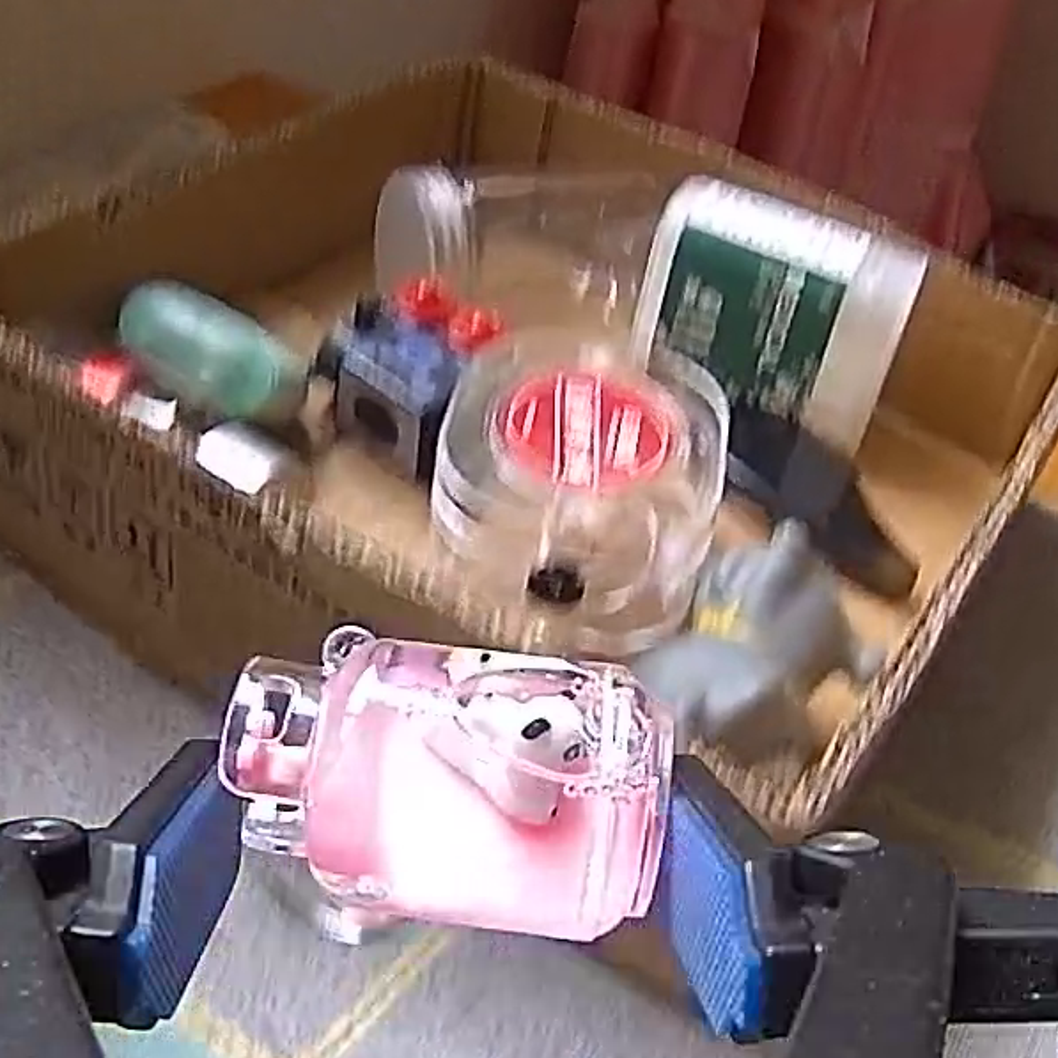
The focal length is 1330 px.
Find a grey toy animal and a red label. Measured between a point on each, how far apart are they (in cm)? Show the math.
Grey toy animal: at (770, 635), depth ≈ 29.6 cm
Red label: at (573, 427), depth ≈ 34.3 cm
Offset across the image ≈ 6.4 cm
Depth offset = 34.3 − 29.6 = 4.7 cm
Distance = √(offset across the image² + depth offset²) = √(6.4² + 4.7²) = 7.9 cm
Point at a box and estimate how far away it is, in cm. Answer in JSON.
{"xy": [208, 580], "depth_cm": 30.3}
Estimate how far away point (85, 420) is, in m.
0.301
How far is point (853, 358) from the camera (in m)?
0.398
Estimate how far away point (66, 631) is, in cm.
34.7
